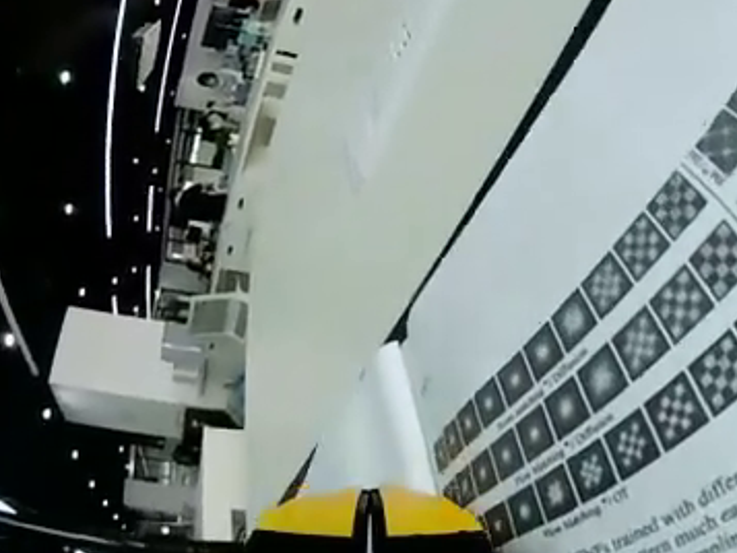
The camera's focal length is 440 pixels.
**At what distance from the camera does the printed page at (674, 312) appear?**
The camera sees the printed page at (674, 312) at a depth of 5.2 centimetres.

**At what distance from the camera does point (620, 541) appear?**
The camera sees point (620, 541) at a depth of 4.9 centimetres.

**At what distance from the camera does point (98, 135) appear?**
The camera sees point (98, 135) at a depth of 407.5 centimetres.

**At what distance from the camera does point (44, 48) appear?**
The camera sees point (44, 48) at a depth of 263.6 centimetres.

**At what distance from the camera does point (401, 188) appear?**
The camera sees point (401, 188) at a depth of 18.2 centimetres.

